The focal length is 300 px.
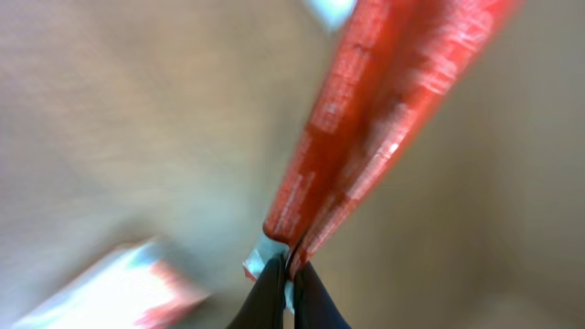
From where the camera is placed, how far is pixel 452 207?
1.319 feet

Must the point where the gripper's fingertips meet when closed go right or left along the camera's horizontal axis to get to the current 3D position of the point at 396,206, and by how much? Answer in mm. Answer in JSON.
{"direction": "right", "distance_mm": 119}

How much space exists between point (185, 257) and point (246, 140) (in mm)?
96

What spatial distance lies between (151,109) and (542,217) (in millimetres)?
516

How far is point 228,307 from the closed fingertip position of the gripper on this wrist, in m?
0.192

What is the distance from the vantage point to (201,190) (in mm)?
200

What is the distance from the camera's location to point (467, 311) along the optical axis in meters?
0.574

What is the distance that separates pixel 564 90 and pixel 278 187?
325 mm

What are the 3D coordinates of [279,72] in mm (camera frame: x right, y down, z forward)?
(-7, -61, 197)

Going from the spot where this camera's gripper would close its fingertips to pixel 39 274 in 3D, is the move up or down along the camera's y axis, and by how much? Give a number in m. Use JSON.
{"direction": "down", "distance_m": 0.029}

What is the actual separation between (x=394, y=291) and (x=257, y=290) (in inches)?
15.69

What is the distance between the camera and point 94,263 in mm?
182

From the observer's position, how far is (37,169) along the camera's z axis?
0.491 feet

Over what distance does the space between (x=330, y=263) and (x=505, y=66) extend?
0.299 metres

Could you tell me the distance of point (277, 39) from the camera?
0.188 metres

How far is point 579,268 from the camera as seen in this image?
41.9 centimetres

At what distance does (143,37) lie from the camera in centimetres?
15.1

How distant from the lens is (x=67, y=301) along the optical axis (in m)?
0.182

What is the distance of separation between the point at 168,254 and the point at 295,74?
0.503 ft

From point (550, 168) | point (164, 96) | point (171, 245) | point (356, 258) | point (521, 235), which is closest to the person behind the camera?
point (164, 96)

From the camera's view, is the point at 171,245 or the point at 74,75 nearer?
the point at 74,75

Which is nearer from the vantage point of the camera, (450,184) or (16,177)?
(16,177)

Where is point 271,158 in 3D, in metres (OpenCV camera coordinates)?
(-0.013, -0.004, 0.220)

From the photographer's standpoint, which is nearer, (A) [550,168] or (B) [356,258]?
(B) [356,258]

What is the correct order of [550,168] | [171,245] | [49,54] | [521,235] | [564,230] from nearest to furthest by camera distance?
1. [49,54]
2. [171,245]
3. [550,168]
4. [564,230]
5. [521,235]

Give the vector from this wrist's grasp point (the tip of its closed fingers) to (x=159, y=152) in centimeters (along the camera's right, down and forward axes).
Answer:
(-7.8, -4.2, 8.2)

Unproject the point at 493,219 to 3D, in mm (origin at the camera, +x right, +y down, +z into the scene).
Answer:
(338, 92, 487)
